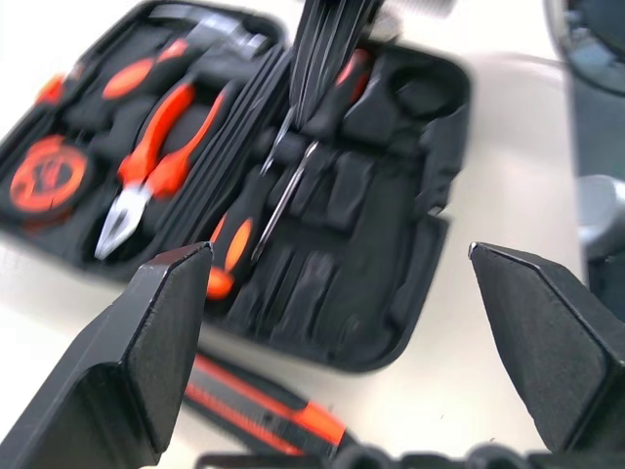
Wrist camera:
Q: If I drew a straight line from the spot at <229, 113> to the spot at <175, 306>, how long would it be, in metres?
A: 0.220 metres
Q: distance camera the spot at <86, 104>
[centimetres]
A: 27.0 centimetres
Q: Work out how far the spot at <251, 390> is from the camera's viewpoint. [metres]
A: 0.198 metres
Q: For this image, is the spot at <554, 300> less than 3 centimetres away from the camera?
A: nope
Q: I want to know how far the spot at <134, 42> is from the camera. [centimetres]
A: 30.7 centimetres
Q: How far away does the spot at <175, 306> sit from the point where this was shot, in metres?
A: 0.074 metres
